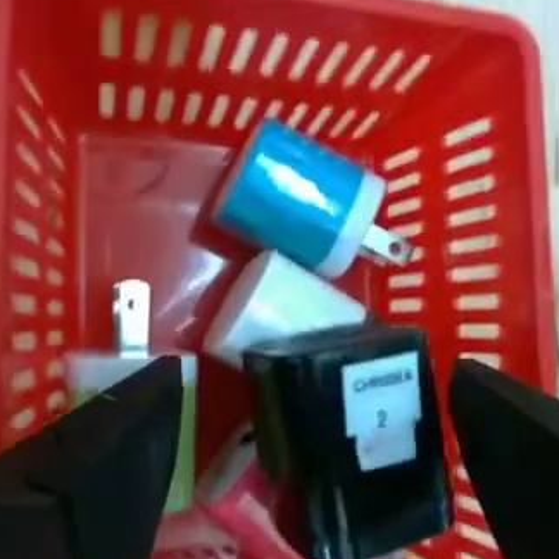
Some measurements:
### Suppose the camera faces due south. Is the black charger at pixel <349, 439> on the east or west side of the white charger at pixel <264, 301>?
west

### The arm nudges the black charger at pixel <349, 439> directly toward the white charger at pixel <264, 301>. In which image direction does the black charger at pixel <349, 439> move, right or left?
left

